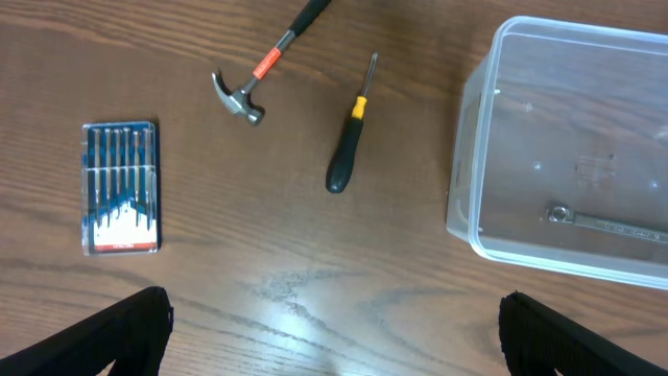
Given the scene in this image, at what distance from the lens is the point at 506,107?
347 mm

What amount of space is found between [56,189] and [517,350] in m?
0.424

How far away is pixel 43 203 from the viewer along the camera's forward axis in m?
0.344

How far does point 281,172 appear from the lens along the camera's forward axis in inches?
13.59

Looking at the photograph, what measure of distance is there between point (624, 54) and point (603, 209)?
15.1cm

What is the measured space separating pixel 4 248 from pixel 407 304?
412 millimetres

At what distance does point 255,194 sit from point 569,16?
0.377 meters

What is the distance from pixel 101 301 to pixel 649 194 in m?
0.565

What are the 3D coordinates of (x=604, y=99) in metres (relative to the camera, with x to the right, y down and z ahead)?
(0.276, -0.091, 0.346)

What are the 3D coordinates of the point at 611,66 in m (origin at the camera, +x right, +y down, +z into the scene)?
(0.240, -0.107, 0.294)

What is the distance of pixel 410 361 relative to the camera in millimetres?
334

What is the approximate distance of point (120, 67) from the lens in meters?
0.353

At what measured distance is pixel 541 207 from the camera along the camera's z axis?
34.1 cm

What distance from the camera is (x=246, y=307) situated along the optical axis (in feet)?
1.107

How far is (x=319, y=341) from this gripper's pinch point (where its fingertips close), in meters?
0.268

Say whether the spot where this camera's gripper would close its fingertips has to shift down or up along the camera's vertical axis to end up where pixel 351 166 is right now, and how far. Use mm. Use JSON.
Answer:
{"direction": "up", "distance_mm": 55}

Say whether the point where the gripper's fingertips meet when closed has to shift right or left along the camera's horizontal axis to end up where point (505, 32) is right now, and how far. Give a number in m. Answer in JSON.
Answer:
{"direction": "right", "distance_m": 0.128}

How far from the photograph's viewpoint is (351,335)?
0.335 metres

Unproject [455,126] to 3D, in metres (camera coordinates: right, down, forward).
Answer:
(0.122, -0.063, 0.347)

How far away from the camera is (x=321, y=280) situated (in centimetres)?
33.9

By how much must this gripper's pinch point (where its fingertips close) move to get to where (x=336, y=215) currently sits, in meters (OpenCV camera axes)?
(0.001, -0.006, 0.247)

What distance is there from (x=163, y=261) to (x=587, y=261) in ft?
1.396
